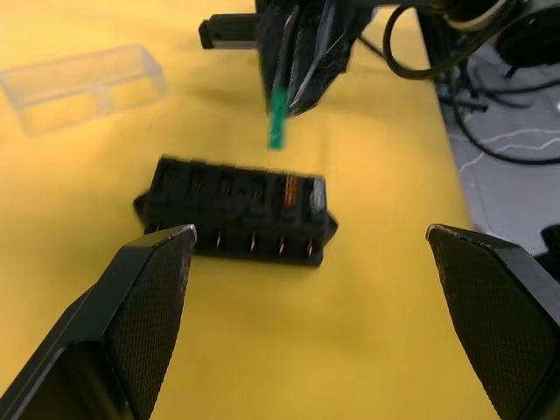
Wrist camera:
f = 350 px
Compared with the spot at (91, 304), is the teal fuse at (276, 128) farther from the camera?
yes

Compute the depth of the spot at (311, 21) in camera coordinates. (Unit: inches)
4.7 inches

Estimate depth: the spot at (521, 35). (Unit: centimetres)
22.9 centimetres

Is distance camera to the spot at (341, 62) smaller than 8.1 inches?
yes

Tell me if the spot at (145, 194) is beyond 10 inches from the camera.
no

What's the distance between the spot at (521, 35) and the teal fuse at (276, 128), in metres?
0.222 metres

